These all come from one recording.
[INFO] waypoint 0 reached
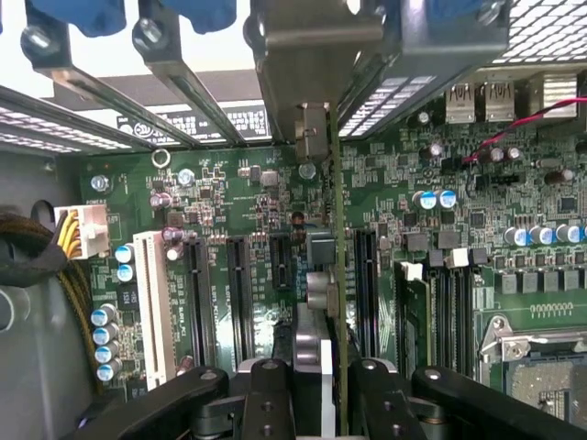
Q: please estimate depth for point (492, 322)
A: 7.2 inches
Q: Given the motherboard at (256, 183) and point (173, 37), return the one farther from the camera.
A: The motherboard at (256, 183)
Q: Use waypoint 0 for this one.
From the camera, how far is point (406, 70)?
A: 2.9 inches
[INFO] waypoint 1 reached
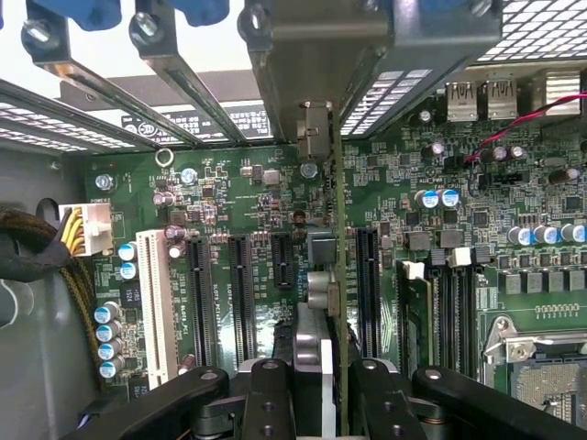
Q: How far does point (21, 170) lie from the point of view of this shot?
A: 5.7 inches
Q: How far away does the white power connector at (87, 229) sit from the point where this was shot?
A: 6.1 inches
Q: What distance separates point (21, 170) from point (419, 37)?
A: 6.1 inches
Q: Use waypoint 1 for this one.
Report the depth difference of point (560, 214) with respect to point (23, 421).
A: 1.4 inches
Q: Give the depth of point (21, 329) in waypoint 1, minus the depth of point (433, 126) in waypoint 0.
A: -1.3 inches
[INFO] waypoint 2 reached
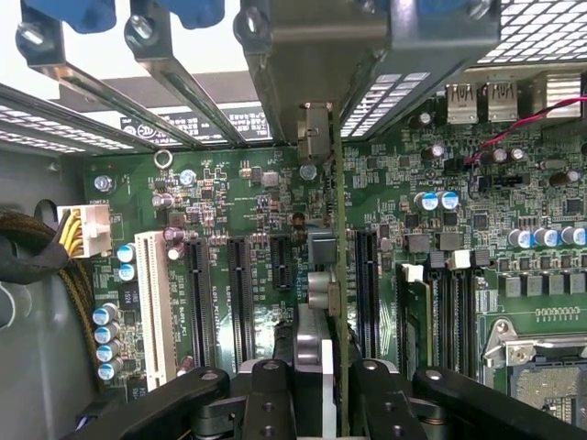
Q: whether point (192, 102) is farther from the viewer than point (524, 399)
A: No
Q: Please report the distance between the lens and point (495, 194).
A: 6.9 inches
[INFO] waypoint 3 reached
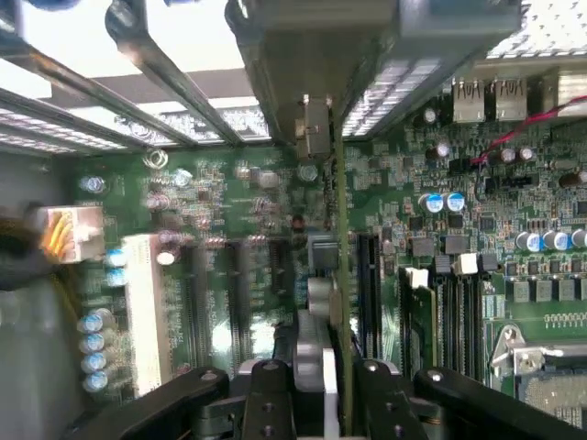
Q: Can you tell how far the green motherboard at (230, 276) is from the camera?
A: 6.7 inches
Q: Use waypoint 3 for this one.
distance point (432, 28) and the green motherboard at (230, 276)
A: 5.3 inches
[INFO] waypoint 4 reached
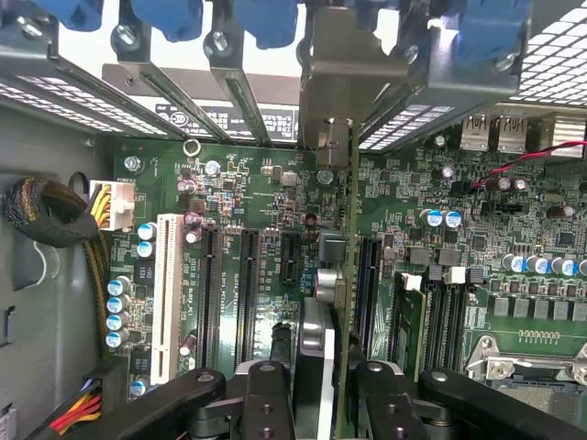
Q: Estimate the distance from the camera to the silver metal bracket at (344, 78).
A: 3.2 inches
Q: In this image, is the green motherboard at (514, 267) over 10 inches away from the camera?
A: No
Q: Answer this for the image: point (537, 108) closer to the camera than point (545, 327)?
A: Yes
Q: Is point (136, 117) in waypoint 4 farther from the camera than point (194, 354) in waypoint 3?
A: No
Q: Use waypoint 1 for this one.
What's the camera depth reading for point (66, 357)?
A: 6.5 inches
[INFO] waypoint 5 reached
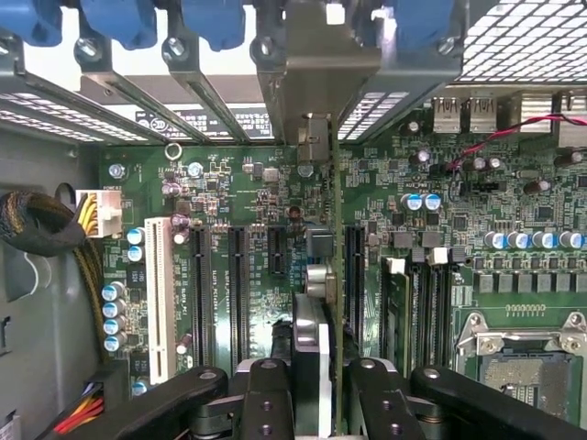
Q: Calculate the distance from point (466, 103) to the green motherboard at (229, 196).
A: 5.1 inches
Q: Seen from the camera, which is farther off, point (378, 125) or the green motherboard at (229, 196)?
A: The green motherboard at (229, 196)
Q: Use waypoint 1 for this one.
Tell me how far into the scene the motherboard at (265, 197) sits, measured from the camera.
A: 7.0 inches
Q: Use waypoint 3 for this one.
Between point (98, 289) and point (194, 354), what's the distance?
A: 2.2 inches
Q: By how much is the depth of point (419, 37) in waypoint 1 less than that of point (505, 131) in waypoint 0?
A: 3.5 inches
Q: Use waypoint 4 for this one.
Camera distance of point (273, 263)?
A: 7.5 inches
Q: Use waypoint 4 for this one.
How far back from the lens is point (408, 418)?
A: 3.1 inches
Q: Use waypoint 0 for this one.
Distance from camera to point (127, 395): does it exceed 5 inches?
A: Yes
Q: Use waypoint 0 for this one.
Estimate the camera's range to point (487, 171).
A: 6.9 inches
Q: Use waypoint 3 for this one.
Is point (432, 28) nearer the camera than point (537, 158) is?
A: Yes
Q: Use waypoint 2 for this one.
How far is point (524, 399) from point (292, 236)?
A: 5.6 inches
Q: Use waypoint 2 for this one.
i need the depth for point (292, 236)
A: 6.9 inches
